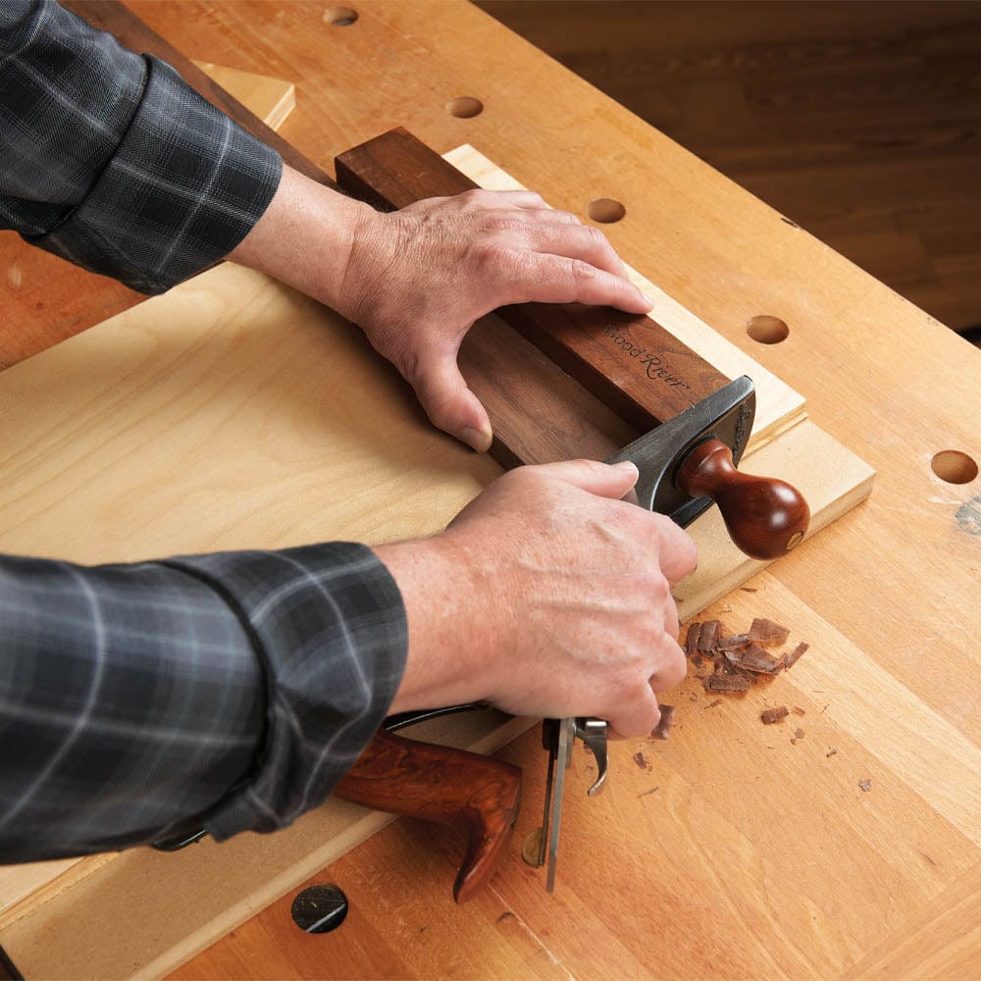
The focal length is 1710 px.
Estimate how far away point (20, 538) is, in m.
0.924
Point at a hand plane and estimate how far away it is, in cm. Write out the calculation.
Location: (668, 490)
Edges: (444, 820), (754, 400)
Apparent size = √((754 - 444)² + (820 - 400)²) = 522 px
Actual size ≈ 26.6 cm
Depth = focal length · actual size / apparent size = 1710 · 26.6 / 522 = 87.1 cm
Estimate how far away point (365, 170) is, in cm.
110.0
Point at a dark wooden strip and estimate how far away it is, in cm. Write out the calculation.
Location: (552, 329)
Edges: (358, 146), (685, 408)
Apparent size = √((685 - 358)² + (408 - 146)²) = 419 px
Actual size ≈ 24.2 cm
Depth = focal length · actual size / apparent size = 1710 · 24.2 / 419 = 98.8 cm
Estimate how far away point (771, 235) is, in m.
1.127
